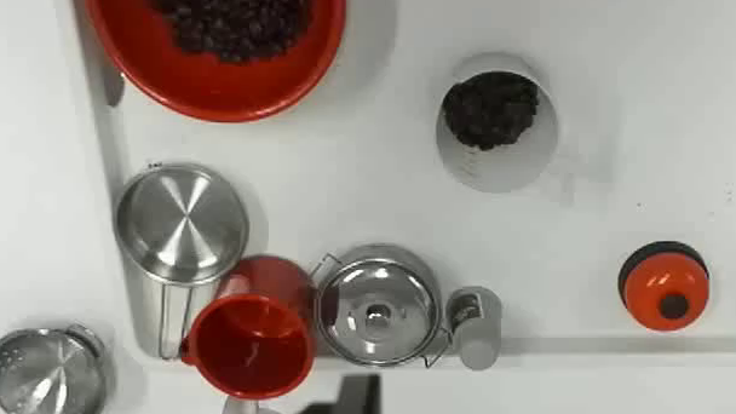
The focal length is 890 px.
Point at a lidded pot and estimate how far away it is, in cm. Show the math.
Location: (377, 306)
Opposite edges: (314, 308), (441, 303)
Size in pixels = √((441 − 314)² + (308 − 303)²) = 127 px
Real size ≈ 10.0 cm
Depth = focal length × real size ÷ size in pixels = 890 × 10.0 ÷ 127 = 70.1 cm
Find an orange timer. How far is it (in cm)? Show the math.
Location: (665, 288)
Opposite edges: (617, 286), (709, 286)
Size in pixels = 709 − 617 = 92 px
Real size ≈ 7.0 cm
Depth = focal length × real size ÷ size in pixels = 890 × 7.0 ÷ 92 = 67.7 cm
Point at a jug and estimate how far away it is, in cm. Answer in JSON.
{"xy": [502, 162], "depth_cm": 67.2}
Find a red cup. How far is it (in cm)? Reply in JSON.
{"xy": [259, 351], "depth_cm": 71.4}
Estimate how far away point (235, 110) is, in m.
0.614
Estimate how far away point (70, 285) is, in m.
0.732
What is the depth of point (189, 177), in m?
0.676
